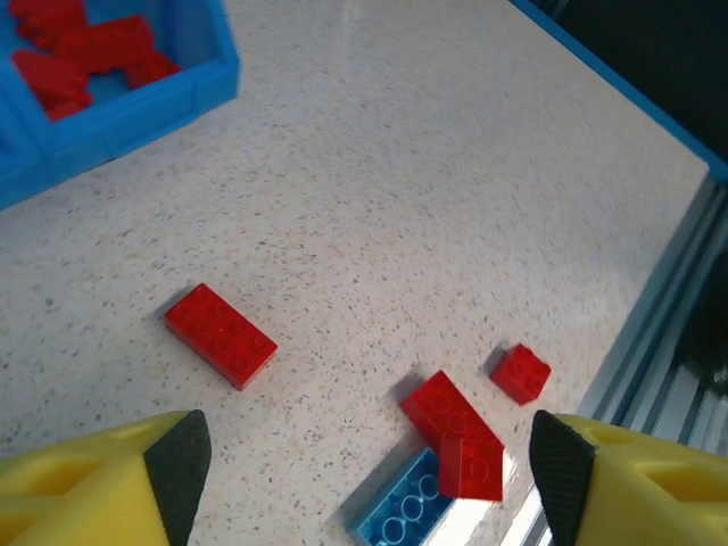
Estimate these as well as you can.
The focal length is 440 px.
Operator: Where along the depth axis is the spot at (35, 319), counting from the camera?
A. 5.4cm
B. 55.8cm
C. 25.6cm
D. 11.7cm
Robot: C
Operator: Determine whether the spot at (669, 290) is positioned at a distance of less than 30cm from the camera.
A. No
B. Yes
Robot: A
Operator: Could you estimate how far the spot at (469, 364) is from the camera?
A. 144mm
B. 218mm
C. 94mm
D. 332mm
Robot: D
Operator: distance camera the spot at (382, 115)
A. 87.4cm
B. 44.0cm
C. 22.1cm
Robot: B
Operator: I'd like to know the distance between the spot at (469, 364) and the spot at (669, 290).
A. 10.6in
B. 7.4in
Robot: A
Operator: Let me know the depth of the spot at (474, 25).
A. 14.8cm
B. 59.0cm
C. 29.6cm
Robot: B
